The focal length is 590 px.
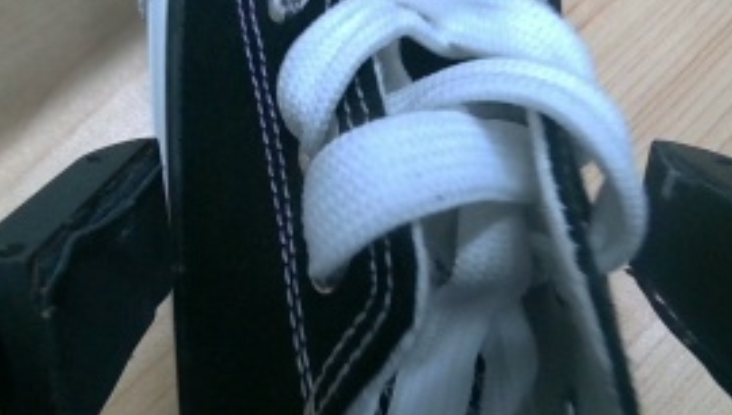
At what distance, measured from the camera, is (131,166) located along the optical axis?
8.8 centimetres

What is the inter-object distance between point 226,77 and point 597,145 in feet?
0.165

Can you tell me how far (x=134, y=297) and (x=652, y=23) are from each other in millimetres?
148

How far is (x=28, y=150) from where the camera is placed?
0.133 meters

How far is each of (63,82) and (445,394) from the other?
0.113 meters

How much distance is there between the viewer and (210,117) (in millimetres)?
84

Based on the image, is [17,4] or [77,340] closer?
[77,340]

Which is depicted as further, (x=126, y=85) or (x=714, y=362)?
(x=126, y=85)

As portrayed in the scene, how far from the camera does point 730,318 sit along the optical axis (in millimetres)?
78

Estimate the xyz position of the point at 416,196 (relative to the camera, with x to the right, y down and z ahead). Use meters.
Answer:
(0.005, -0.001, 0.061)

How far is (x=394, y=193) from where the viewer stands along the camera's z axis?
0.061m

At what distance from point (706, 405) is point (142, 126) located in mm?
153

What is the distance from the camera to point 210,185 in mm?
85

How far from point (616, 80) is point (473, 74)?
0.357 feet

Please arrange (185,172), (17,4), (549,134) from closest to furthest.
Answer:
(549,134)
(185,172)
(17,4)

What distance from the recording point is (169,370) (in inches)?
5.20

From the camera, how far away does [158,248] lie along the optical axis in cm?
9.0

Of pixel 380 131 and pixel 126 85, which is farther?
pixel 126 85

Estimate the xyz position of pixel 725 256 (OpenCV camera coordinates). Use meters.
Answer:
(0.047, 0.006, 0.078)

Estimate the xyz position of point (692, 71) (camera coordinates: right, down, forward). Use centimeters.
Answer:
(8.9, -3.7, 15.8)

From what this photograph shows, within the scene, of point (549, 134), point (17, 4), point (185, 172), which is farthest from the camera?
point (17, 4)

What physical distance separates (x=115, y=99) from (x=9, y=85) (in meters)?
0.024

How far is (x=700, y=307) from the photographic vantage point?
0.272 feet
